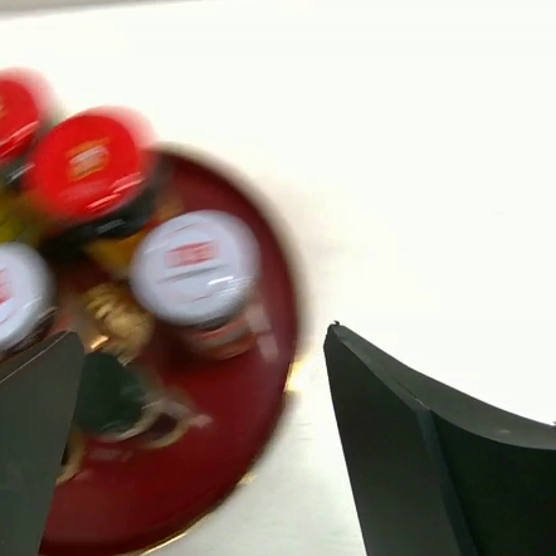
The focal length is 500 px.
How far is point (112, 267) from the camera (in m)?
0.310
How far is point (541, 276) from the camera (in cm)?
32.3
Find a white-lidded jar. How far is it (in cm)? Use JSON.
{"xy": [195, 266], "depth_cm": 26.2}
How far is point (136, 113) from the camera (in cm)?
44.4
